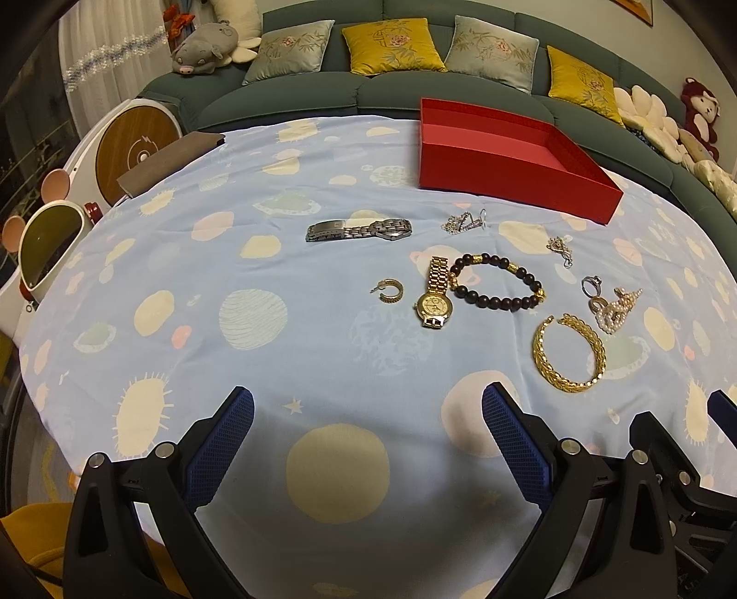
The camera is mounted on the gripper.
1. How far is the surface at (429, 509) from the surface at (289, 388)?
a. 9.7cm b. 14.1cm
a
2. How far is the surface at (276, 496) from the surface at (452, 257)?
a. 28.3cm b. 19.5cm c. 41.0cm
b
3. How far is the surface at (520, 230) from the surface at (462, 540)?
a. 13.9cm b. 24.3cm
b
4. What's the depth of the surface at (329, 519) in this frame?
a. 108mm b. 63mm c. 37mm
a
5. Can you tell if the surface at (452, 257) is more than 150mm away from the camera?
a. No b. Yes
b
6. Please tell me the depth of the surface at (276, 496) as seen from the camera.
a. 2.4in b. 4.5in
b
